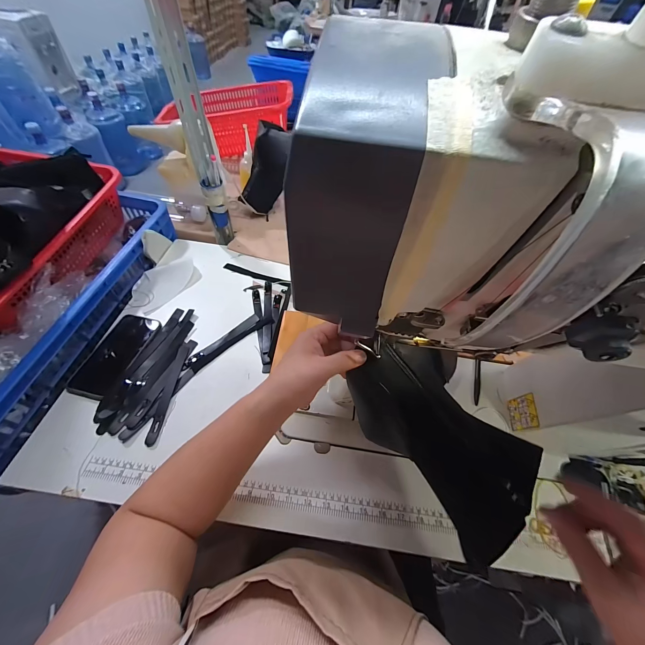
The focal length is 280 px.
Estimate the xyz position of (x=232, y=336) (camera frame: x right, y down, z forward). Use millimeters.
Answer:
(-171, 26, 533)

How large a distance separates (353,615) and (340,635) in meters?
0.03

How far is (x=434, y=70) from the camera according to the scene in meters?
0.10

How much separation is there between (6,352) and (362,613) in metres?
0.59

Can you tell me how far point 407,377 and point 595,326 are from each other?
0.588ft

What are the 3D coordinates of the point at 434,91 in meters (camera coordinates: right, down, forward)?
(0.039, -0.080, 0.098)

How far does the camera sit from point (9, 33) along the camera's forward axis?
155.9cm

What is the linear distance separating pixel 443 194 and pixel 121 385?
51.2cm

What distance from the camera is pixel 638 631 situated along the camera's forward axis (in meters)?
0.19

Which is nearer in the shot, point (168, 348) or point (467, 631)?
point (168, 348)

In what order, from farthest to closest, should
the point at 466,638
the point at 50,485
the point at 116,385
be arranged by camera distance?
the point at 466,638
the point at 116,385
the point at 50,485

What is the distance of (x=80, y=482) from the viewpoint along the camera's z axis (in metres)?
0.37

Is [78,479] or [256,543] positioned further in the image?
[256,543]

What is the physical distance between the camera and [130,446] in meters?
0.40

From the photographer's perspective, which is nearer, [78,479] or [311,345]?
[311,345]

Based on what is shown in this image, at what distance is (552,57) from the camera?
7.7 cm

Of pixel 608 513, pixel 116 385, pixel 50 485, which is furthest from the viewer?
pixel 116 385

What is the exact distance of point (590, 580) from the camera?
20.2 centimetres

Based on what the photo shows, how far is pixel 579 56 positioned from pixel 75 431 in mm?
586

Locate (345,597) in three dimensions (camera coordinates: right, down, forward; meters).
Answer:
(0.020, 0.245, 0.251)

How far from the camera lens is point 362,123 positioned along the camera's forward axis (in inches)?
3.76

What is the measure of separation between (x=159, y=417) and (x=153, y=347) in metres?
0.13

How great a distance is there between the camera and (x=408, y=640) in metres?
0.23
